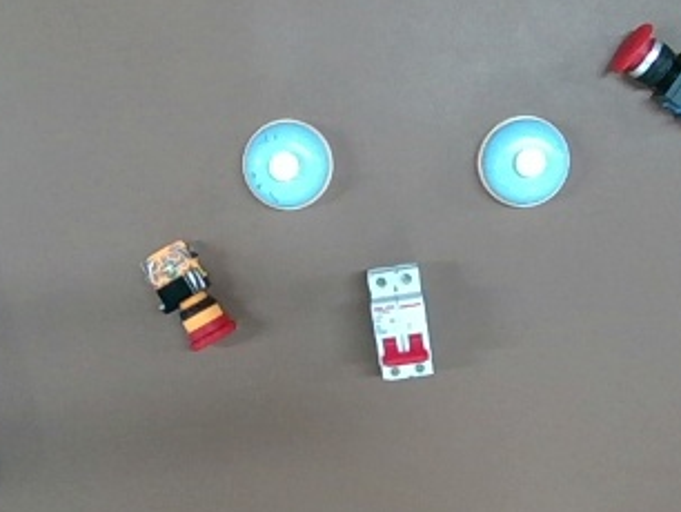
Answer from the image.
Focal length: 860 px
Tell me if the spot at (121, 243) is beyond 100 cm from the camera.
No.
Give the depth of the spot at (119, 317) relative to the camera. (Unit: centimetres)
Estimated at 65.3 cm.
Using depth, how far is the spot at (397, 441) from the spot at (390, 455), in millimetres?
Close to 12 mm.
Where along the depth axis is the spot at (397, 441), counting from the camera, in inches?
Looks like 25.8 in.
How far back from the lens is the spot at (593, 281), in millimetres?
Maybe 631 mm.
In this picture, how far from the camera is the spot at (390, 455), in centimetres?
Roughly 65.6 cm from the viewpoint.
